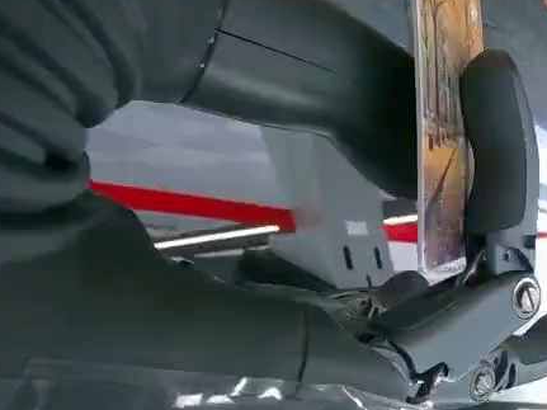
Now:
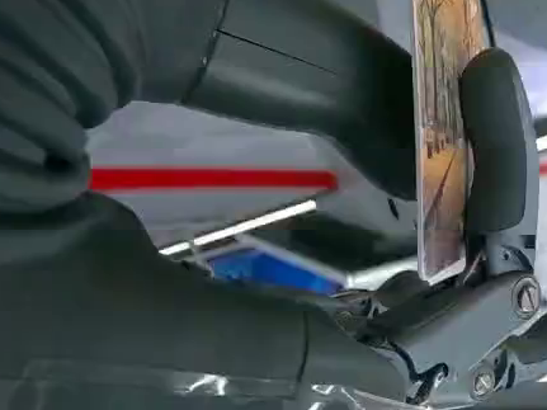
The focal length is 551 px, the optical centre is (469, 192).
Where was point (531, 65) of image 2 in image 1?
hidden
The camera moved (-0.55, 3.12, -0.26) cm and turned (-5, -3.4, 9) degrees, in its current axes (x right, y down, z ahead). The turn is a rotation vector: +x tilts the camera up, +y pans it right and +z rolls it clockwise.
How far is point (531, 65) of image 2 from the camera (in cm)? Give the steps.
Same point in image 1: hidden, so can't triangulate
Estimated depth: about 364.1 cm
